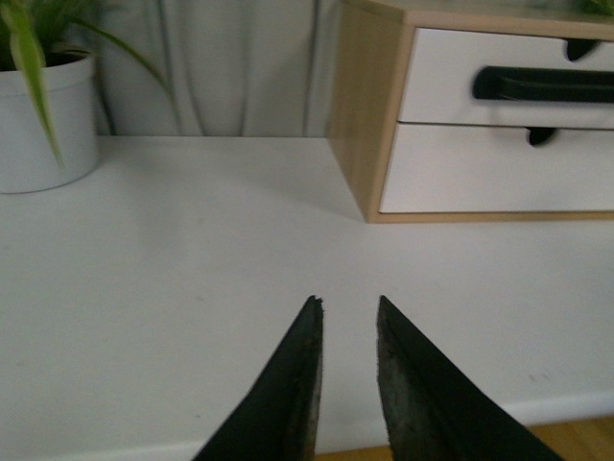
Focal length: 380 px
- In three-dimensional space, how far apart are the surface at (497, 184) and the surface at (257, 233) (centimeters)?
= 27.1
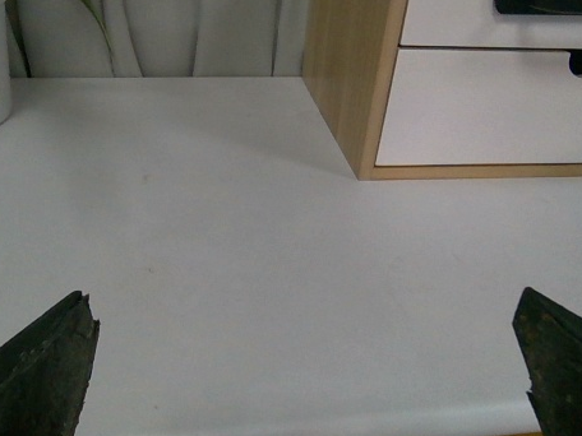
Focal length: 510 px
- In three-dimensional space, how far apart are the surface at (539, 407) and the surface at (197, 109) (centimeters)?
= 53.4
